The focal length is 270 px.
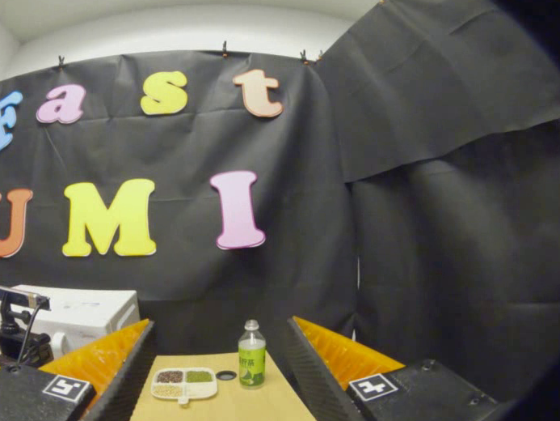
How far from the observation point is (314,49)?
3.844ft

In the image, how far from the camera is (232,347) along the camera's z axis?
76.1 cm

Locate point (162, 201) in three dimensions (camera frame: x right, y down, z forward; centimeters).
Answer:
(-38.5, -3.5, 78.8)

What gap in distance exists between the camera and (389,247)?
764mm

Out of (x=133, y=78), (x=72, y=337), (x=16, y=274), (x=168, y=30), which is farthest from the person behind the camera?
(x=168, y=30)

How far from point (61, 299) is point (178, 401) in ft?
1.312

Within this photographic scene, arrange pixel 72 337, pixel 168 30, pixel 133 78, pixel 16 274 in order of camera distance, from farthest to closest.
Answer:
pixel 168 30, pixel 133 78, pixel 16 274, pixel 72 337

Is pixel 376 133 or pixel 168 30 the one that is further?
pixel 168 30

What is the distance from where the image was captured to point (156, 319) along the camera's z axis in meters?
0.698

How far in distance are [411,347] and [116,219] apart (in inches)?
41.64

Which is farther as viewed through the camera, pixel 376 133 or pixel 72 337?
pixel 376 133

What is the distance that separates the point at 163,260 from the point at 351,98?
95.6cm

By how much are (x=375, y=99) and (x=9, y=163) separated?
140.0 centimetres

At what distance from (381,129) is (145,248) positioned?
0.893 metres

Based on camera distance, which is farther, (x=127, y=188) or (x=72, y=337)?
(x=127, y=188)

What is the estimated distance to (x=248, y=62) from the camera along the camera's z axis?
39.32 inches

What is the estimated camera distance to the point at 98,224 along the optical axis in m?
0.705

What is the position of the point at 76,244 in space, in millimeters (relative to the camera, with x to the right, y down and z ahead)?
(-674, 126, 666)

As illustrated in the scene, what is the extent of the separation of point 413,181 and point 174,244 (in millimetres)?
764

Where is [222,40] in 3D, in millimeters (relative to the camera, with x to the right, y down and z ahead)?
(-219, -998, 1052)

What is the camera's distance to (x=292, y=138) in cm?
94.3

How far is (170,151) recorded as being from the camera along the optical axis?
831mm

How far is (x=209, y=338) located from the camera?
0.743 meters
